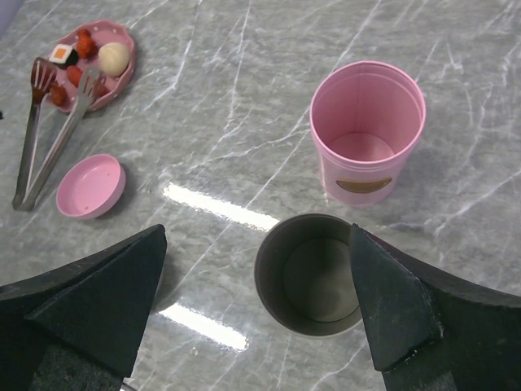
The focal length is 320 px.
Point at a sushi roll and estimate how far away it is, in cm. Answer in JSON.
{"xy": [63, 56], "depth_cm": 58.9}
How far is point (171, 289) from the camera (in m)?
0.45
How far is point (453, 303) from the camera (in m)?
0.07
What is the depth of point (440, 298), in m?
0.07
